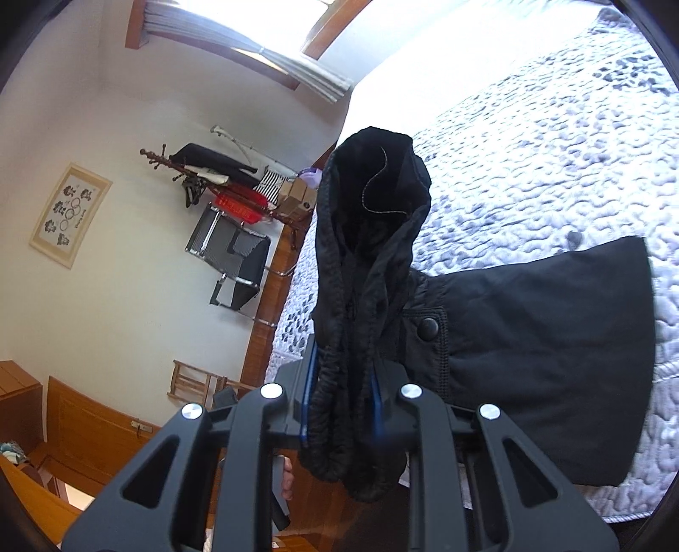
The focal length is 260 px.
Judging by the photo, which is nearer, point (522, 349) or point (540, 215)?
point (522, 349)

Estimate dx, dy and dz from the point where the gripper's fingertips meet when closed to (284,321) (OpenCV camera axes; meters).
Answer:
(-0.173, 0.091, 0.637)

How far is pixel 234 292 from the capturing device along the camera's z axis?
6.517 feet

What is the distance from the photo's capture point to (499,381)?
185mm

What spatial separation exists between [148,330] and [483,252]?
7.699 feet

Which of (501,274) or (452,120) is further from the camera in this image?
(452,120)

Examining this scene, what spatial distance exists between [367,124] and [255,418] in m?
1.088

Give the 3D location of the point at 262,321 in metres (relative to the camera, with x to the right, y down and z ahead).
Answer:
(-0.696, 0.377, 2.230)

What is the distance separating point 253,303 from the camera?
223.6cm

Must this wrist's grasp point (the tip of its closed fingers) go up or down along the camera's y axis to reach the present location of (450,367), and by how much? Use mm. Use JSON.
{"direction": "down", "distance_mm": 50}

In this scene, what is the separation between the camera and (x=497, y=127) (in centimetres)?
36.8

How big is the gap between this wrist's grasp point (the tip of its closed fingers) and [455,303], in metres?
0.173

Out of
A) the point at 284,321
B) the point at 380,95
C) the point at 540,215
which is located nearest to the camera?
the point at 540,215

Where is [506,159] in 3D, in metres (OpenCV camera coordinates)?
(0.271, -0.196, 0.332)

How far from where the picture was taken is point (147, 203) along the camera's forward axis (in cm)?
176.4

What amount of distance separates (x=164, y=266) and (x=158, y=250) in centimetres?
15.8

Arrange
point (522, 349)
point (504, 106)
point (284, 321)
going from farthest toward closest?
point (284, 321) → point (504, 106) → point (522, 349)

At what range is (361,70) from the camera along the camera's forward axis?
1535 millimetres

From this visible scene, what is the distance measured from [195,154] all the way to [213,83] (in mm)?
806

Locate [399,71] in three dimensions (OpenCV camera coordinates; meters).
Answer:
(0.262, -0.932, 0.875)

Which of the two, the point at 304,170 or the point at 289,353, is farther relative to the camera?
the point at 304,170

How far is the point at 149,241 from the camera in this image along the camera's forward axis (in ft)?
5.857

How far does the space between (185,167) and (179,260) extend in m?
0.801

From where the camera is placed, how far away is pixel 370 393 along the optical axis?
0.082 meters

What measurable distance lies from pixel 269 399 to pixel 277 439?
0.044 ft

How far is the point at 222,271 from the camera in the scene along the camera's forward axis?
5.167 ft

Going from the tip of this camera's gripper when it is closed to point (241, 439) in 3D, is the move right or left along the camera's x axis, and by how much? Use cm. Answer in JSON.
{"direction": "left", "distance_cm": 2.8}
